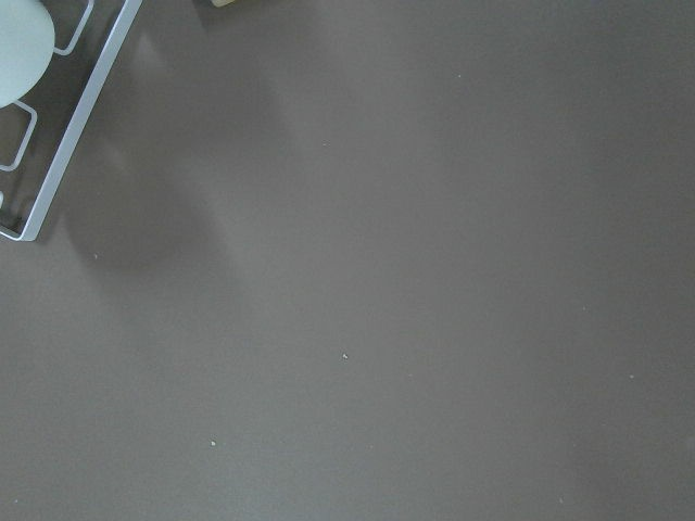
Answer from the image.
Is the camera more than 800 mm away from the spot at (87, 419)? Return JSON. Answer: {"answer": false}
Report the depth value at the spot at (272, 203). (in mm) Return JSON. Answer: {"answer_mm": 339}
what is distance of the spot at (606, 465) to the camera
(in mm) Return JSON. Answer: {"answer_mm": 328}
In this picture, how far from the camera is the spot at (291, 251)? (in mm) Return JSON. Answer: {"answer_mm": 339}
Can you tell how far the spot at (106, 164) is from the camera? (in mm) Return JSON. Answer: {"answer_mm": 346}
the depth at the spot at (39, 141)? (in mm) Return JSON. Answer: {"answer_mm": 344}
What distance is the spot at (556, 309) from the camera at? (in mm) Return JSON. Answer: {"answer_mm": 328}
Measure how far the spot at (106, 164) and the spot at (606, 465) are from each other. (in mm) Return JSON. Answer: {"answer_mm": 389}
